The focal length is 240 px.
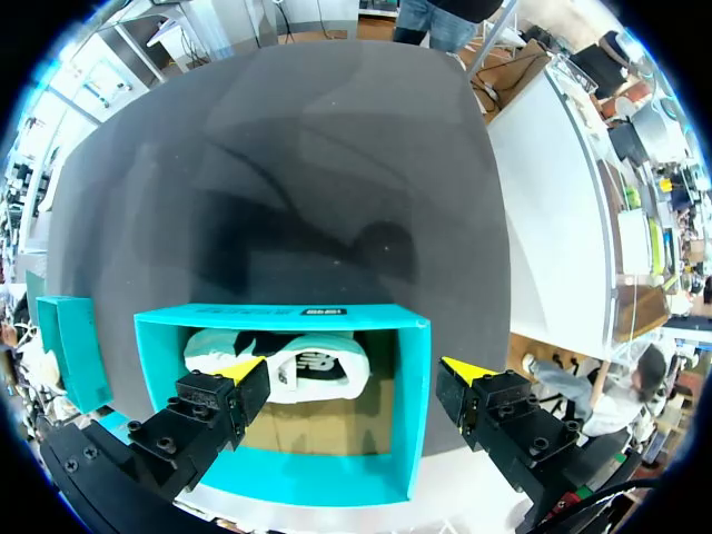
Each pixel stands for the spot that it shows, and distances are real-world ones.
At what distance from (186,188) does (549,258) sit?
115.3cm

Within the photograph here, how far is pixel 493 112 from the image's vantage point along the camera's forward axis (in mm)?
1179

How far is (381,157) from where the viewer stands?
1.216 ft

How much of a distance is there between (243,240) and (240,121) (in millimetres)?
252

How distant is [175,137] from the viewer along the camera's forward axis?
349 millimetres

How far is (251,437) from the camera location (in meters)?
0.337

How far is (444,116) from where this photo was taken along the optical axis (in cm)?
38.1

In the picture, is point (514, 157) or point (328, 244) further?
point (514, 157)

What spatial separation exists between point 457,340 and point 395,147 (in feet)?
1.176

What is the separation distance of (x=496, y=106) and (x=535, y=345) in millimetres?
1759

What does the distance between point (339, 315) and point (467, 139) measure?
420 mm

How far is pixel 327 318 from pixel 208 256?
0.258 metres

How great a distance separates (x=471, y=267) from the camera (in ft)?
1.232

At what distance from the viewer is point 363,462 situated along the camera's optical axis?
0.329 m

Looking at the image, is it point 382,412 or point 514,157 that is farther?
point 514,157

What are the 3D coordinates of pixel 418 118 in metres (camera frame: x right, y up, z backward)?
(0.126, 0.301, -0.377)

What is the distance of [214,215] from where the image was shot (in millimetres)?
353

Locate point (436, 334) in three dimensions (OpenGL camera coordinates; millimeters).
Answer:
(138, -104, -369)

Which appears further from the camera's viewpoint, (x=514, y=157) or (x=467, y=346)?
(x=514, y=157)

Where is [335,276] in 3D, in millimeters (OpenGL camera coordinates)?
(-29, -6, -362)

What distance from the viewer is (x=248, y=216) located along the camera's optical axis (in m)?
0.356
